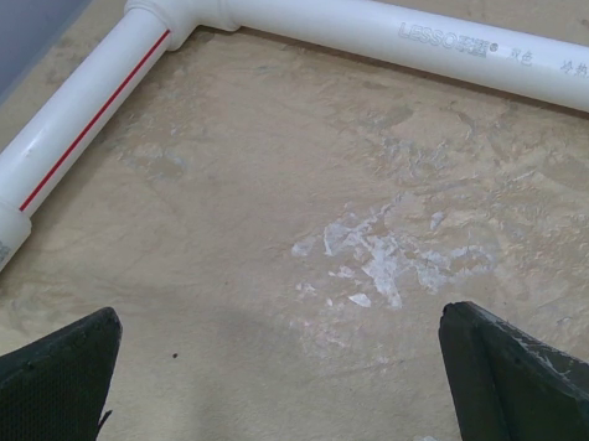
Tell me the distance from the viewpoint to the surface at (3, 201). 21.8 centimeters.
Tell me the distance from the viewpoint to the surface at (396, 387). 17.9 centimeters.
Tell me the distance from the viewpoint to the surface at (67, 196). 24.7 centimeters.
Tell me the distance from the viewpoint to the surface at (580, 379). 9.2 centimeters.
